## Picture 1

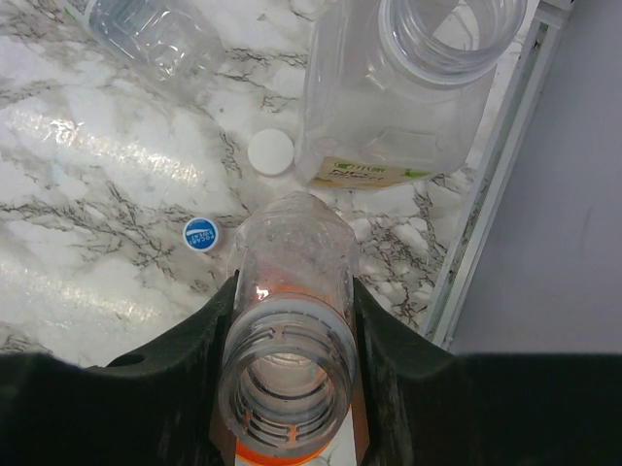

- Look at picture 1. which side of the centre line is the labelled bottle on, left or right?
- Left
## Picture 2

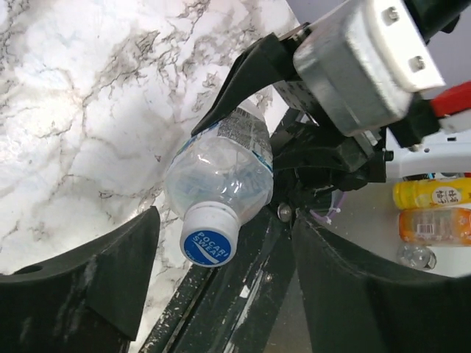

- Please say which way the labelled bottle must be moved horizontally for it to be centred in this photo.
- Left
